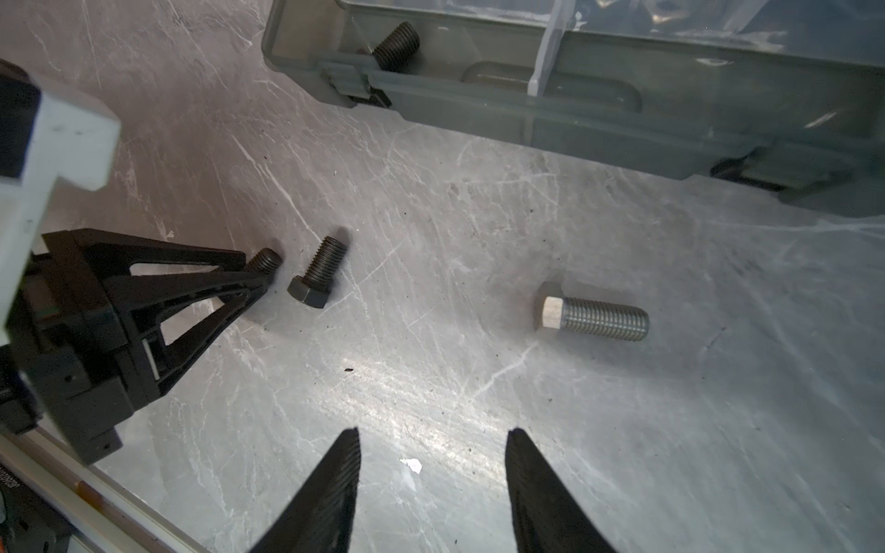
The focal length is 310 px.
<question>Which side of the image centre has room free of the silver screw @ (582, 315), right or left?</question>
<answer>Left.</answer>
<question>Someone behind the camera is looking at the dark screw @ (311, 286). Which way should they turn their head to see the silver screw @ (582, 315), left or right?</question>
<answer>Right.</answer>
